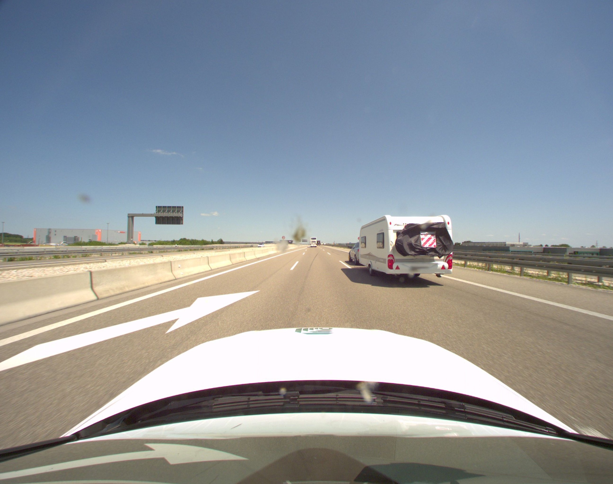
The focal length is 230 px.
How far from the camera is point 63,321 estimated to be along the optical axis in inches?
178

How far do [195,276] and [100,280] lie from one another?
4.21 metres

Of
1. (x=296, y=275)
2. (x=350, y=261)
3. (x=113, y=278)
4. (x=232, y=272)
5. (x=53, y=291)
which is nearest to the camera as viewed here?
(x=53, y=291)

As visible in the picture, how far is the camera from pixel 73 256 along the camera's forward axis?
24.5m

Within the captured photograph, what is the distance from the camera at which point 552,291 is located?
7.12 m

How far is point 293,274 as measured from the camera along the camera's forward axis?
11.1m

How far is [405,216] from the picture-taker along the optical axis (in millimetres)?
7103

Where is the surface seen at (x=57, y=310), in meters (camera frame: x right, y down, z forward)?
(-5.86, 1.59, 5.31)

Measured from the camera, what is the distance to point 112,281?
23.0 ft

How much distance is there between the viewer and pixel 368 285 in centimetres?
810

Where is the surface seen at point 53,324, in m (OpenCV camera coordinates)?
(-4.89, 1.57, 4.35)

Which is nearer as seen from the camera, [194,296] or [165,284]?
[194,296]

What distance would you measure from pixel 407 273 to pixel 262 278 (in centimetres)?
593

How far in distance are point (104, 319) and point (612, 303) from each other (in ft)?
38.1

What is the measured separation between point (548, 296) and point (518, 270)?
8.62 meters

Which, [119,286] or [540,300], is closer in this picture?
[540,300]

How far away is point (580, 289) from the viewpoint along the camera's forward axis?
7327 millimetres

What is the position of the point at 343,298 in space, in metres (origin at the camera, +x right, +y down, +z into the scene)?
(0.90, 1.58, 6.30)

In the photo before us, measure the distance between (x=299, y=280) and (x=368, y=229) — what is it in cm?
423

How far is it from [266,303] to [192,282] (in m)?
4.81

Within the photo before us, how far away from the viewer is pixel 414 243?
21.4 ft

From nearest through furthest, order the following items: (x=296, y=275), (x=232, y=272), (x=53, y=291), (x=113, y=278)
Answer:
1. (x=53, y=291)
2. (x=113, y=278)
3. (x=296, y=275)
4. (x=232, y=272)

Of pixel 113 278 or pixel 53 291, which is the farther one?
pixel 113 278
